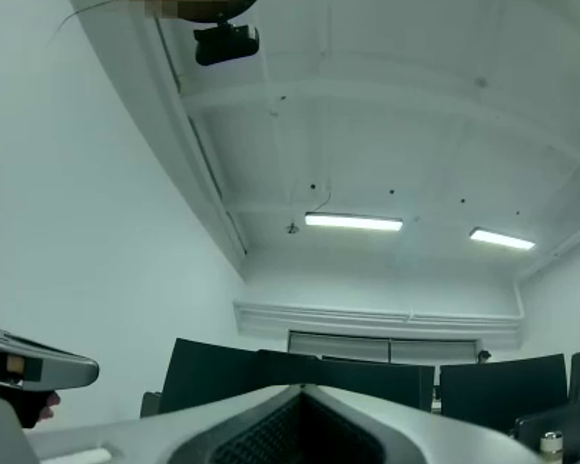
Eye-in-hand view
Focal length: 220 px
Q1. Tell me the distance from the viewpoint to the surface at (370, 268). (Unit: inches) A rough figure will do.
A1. Approximately 142 inches.

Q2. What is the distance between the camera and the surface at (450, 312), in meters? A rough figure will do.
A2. Approximately 2.91 meters.

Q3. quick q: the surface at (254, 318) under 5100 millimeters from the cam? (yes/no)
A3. Yes.

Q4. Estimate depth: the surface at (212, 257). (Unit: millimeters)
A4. Approximately 2672 millimeters.

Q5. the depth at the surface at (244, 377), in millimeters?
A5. Approximately 357 millimeters.

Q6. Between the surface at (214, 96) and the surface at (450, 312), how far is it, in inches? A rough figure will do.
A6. Approximately 175 inches.

